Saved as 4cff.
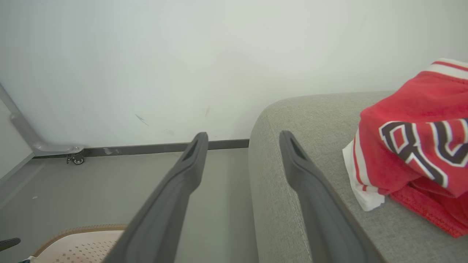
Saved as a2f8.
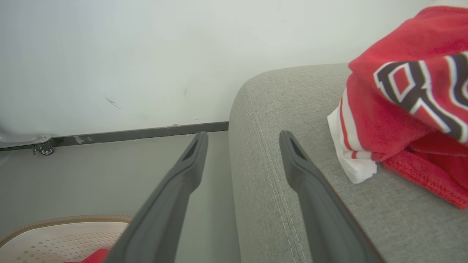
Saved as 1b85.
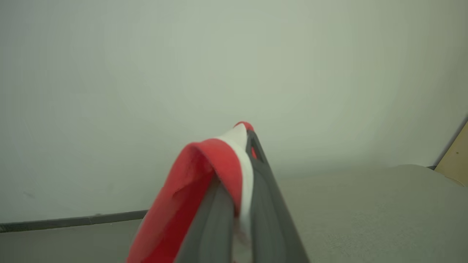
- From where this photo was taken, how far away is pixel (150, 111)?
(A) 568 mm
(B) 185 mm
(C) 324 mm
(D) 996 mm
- (A)
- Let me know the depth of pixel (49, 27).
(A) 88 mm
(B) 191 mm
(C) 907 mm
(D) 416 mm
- (D)
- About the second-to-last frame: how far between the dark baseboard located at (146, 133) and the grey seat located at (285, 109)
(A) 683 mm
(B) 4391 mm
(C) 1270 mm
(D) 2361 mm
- (A)
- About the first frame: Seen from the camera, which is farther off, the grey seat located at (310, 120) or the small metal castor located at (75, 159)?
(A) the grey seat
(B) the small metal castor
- (B)
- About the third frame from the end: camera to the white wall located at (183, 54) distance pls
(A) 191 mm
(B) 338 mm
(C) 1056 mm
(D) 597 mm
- (D)
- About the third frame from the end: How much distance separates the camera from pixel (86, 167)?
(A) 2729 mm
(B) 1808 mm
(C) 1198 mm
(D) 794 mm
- (D)
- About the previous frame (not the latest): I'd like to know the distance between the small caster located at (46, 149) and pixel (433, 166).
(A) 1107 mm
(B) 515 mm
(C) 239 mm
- (A)
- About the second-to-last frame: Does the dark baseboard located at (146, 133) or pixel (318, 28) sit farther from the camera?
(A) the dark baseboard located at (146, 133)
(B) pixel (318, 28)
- (A)
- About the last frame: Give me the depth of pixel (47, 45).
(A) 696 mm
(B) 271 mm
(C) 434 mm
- (C)
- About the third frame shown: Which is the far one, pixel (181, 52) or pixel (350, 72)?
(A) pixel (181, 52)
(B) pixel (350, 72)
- (B)
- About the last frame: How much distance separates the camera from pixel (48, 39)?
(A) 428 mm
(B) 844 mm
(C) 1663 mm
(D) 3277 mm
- (A)
